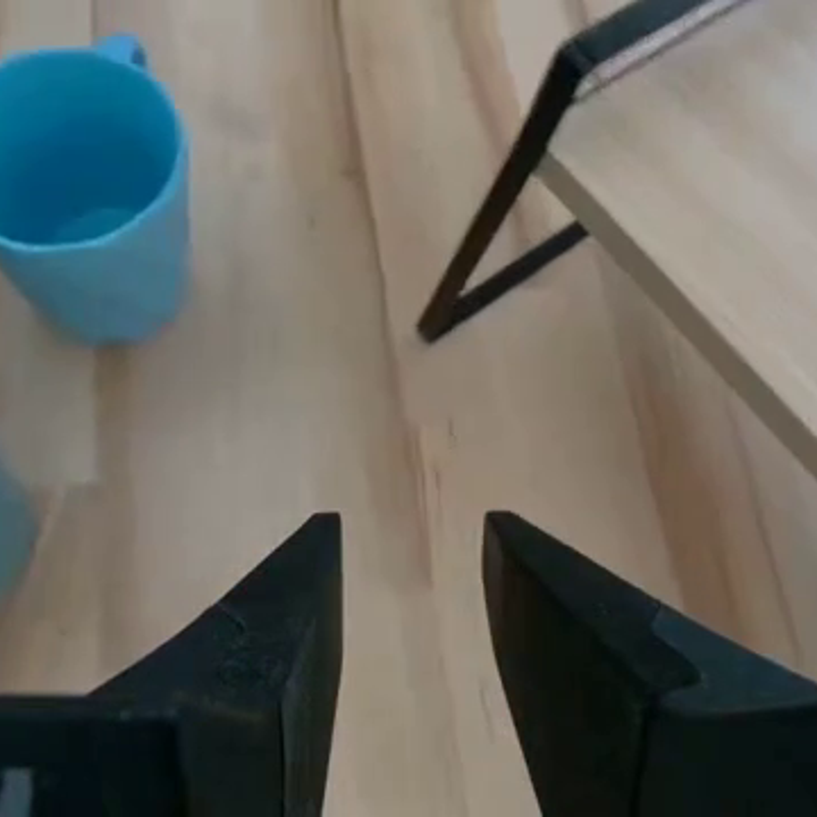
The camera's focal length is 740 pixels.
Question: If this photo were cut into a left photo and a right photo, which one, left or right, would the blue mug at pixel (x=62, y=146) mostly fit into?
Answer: left

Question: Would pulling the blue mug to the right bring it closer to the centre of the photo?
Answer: yes

